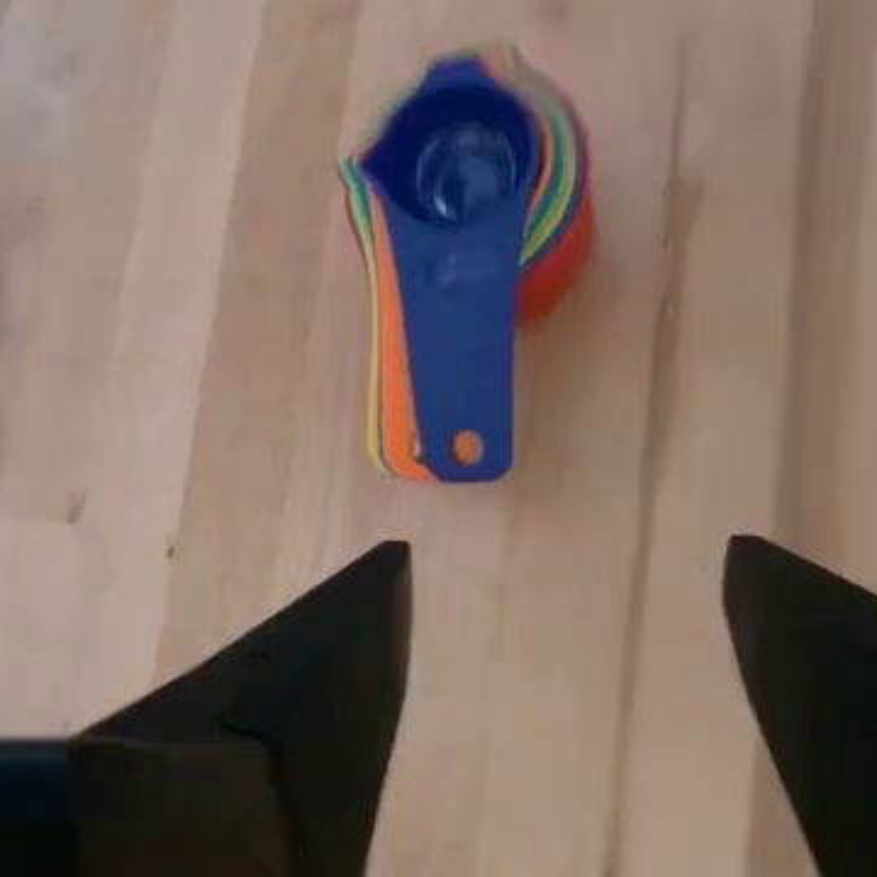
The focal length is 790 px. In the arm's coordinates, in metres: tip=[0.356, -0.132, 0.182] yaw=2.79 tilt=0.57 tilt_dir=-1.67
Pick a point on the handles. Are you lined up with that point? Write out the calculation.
Handles: pixel (444, 388)
Spot straight below the gripper: (610, 597)
Offset right in the image: about -0.046 m
Offset up in the image: about 0.062 m
Image right, in the arm's axes = (cos(yaw), sin(yaw)) = (cos(2.79), sin(2.79)) = (-0.939, 0.344)
Image up, in the arm's axes = (-sin(yaw), cos(yaw)) = (-0.344, -0.939)
Move = offset right * image right + offset up * image up = -0.046 * (-0.939, 0.344) + 0.062 * (-0.344, -0.939) = (0.022, -0.074) m
Goal = tip + move = (0.356, -0.132) + (0.022, -0.074) = (0.378, -0.206) m
Distance to move = sqrt(0.022^2 + (-0.074)^2) = 0.077 m
Lined up (within 0.02 m)? 0.077 >= 0.02, so no
